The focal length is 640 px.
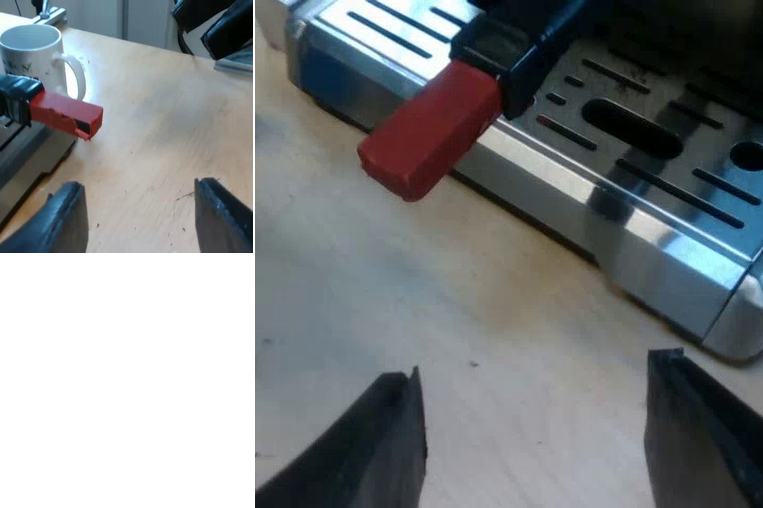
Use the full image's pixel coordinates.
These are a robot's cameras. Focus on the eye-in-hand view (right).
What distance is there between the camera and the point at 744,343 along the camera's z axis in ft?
0.97

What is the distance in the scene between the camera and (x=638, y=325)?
0.33 m

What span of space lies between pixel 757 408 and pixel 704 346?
0.122ft

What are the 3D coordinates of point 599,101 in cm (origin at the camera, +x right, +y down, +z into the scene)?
(4.7, -7.9, 33.8)

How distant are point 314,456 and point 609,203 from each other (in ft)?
0.77

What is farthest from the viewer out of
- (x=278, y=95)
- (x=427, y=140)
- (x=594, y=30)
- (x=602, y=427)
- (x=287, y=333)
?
(x=278, y=95)

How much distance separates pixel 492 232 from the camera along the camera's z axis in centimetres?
36.6

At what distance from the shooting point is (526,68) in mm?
209

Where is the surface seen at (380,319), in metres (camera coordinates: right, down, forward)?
(-0.067, 0.035, 0.338)

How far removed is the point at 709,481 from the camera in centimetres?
8.6

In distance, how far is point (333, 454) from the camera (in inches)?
3.52

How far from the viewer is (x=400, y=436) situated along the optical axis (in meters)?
0.11

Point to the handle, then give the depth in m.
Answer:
(526, 43), 0.211 m

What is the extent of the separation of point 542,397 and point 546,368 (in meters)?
0.01

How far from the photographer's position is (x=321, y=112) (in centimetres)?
42.3

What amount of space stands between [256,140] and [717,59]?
0.914 feet

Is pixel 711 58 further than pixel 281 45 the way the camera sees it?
No

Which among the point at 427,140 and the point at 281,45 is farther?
the point at 281,45
